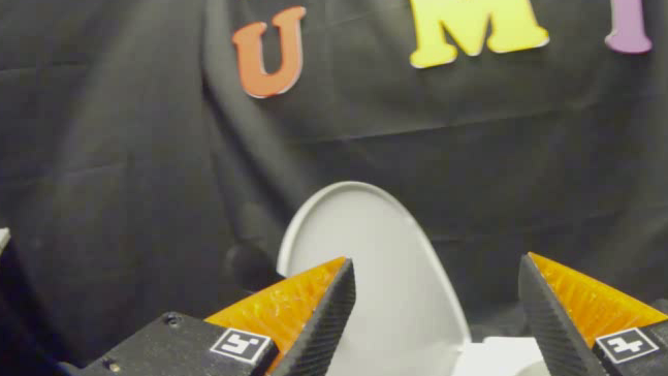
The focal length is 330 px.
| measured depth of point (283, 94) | 1.169 m. |
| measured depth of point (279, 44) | 1.109 m. |
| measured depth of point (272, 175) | 1.263 m. |
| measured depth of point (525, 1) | 0.654 m. |
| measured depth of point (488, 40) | 0.750 m. |
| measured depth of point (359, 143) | 1.071 m. |
